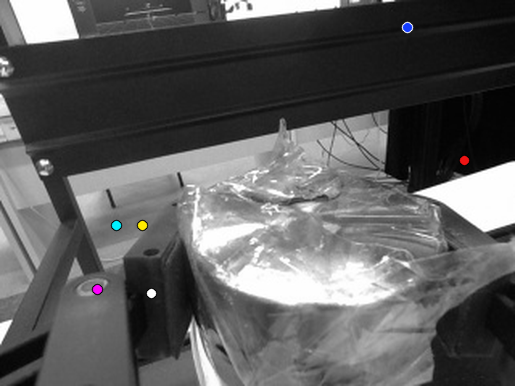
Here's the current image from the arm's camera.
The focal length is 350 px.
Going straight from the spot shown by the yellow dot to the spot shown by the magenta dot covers 73.1 in.
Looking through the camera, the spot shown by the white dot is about 2.9 in away.
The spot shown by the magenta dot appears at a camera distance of 2.7 in.
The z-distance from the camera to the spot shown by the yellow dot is 72.1 in.
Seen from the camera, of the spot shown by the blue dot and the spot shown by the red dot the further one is the spot shown by the red dot.
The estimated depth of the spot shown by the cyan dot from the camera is 73.3 in.
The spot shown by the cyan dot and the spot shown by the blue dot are 73.5 in apart.
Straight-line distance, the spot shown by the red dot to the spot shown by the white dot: 60.9 in.
